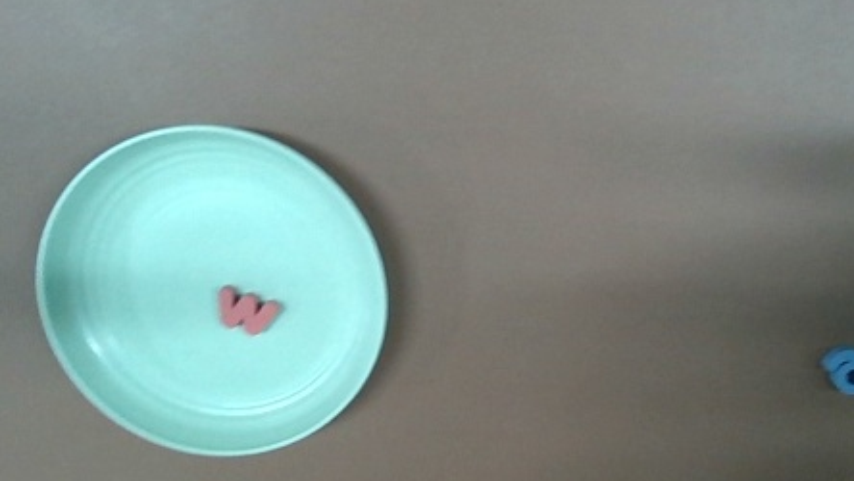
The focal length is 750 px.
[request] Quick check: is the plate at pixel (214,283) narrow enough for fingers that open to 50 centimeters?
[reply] Yes
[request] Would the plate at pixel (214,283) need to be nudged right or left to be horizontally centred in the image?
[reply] right
